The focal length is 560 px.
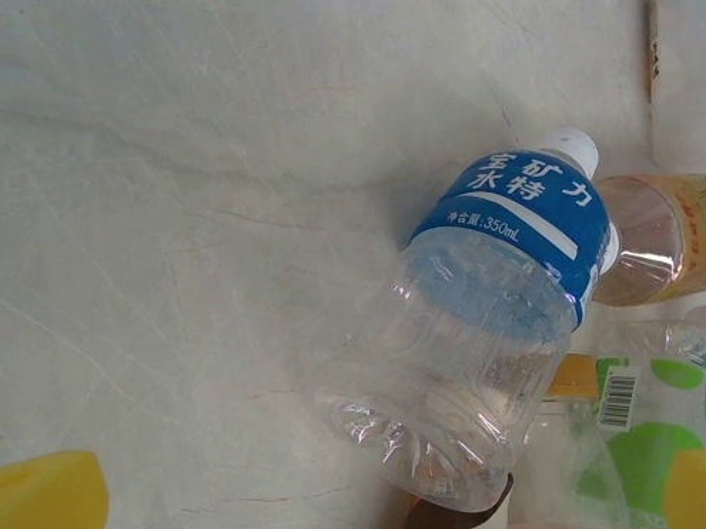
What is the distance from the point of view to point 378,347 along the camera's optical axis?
187mm

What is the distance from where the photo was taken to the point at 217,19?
0.185 m

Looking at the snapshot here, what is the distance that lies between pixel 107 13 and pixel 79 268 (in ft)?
0.244

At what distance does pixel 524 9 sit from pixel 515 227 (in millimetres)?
170

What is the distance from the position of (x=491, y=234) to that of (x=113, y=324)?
0.387 feet

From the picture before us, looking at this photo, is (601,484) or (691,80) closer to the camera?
(601,484)

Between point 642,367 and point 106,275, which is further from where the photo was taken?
point 642,367

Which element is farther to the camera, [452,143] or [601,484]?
[452,143]

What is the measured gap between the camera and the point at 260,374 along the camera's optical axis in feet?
0.593

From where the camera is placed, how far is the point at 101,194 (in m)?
0.158

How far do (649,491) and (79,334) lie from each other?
0.232m

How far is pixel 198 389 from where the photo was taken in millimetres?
168

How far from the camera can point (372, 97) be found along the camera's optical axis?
0.222 m

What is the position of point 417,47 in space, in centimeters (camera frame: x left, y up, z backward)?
(-2.8, 9.3, -24.0)

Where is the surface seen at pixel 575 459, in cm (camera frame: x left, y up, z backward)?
(-8.8, -7.7, -21.5)

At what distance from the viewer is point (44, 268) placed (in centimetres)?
14.8

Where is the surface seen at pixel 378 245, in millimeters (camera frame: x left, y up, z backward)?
(-10, 7, -216)

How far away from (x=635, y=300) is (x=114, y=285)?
224 millimetres

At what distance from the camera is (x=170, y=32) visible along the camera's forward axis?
0.175m

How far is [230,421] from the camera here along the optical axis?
173mm

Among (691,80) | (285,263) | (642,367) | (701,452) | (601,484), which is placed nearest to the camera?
(701,452)

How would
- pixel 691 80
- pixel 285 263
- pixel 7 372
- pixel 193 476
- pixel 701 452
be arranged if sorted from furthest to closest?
pixel 691 80 → pixel 285 263 → pixel 193 476 → pixel 7 372 → pixel 701 452

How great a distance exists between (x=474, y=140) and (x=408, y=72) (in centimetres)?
4.6
